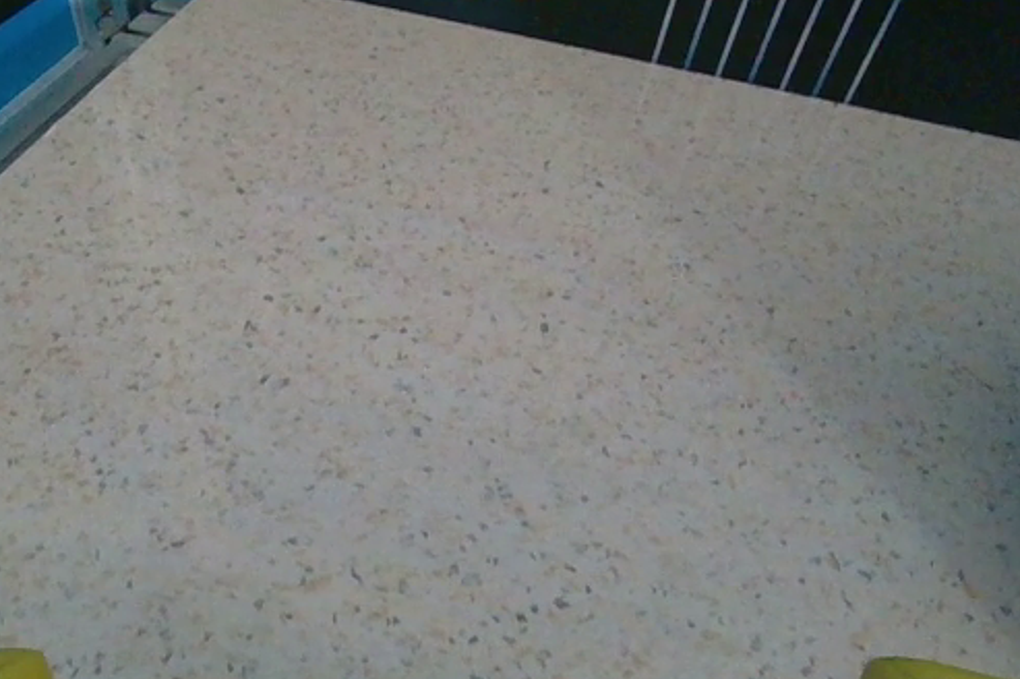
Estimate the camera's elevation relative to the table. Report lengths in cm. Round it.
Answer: The camera is at 19 centimeters.
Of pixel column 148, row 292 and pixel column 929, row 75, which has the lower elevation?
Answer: Pixel column 148, row 292 is lower.
